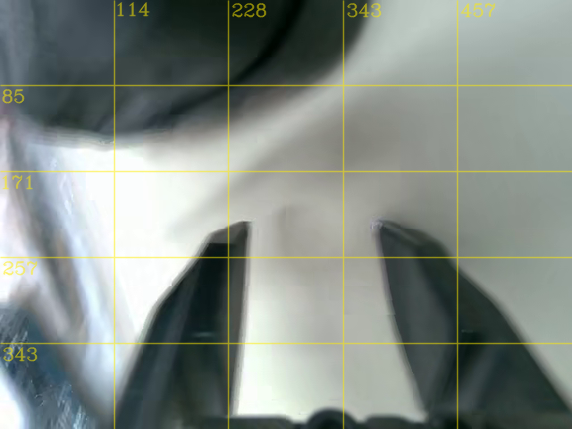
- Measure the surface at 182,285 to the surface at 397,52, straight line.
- 7.3 cm
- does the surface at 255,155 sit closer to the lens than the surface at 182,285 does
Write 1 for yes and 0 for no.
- 0
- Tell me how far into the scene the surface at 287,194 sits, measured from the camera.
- 11.3 cm
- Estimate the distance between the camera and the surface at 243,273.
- 10.2 cm
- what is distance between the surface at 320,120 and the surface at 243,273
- 5.0 cm
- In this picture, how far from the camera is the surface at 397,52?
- 8.4 cm
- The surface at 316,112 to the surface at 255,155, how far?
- 2.8 cm
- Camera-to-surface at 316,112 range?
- 10.1 cm
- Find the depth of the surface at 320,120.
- 10.0 cm
